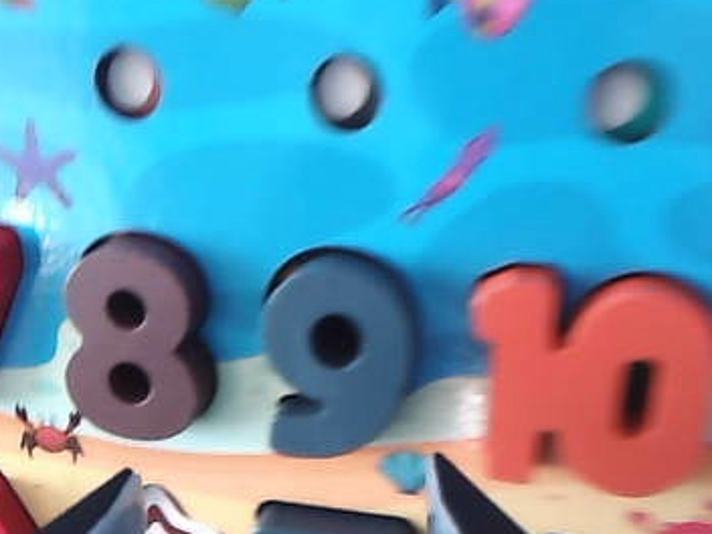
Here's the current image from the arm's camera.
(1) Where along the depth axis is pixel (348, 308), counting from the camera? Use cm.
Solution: 16
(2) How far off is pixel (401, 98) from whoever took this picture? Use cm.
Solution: 15
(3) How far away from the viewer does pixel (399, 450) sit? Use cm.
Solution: 18
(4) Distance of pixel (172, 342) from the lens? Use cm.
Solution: 17
